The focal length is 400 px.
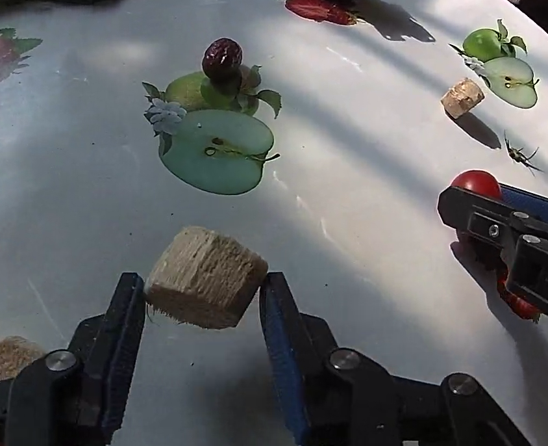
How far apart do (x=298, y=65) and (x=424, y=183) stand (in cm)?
11.0

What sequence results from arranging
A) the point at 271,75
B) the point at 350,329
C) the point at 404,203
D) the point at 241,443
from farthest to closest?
the point at 271,75, the point at 404,203, the point at 350,329, the point at 241,443

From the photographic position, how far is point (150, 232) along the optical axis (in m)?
0.166

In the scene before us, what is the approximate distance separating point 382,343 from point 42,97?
0.218m

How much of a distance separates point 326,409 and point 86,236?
0.128 m

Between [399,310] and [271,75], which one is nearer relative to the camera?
[399,310]

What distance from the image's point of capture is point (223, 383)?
14.0 cm

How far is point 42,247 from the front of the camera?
15.1 centimetres

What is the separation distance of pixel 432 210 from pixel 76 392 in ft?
0.609

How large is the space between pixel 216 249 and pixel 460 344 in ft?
0.417

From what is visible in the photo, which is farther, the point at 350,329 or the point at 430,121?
the point at 430,121

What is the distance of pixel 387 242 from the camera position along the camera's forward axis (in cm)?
18.6

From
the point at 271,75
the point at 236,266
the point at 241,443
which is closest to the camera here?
the point at 236,266

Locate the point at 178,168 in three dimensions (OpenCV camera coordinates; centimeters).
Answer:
(-4.5, -2.6, 18.5)

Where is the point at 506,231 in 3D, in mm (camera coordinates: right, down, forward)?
(92, 6, 139)

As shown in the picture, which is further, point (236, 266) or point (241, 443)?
point (241, 443)

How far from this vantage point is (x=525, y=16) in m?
0.290

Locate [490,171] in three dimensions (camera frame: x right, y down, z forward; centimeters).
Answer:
(14.0, -2.8, 22.7)

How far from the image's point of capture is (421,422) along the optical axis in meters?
0.072

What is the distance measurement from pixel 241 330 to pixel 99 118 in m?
0.132

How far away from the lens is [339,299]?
0.167 metres

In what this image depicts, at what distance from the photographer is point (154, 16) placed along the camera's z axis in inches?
9.86

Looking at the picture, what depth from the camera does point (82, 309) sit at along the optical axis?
142mm
